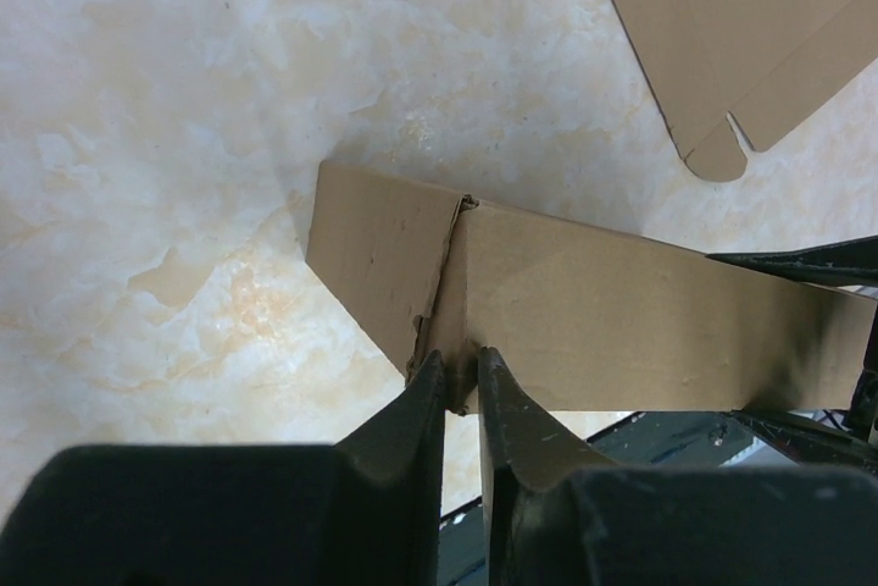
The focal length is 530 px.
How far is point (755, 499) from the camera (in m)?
0.03
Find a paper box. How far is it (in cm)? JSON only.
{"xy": [629, 326], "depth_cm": 18.4}
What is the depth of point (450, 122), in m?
0.33
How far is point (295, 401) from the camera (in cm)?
33.5
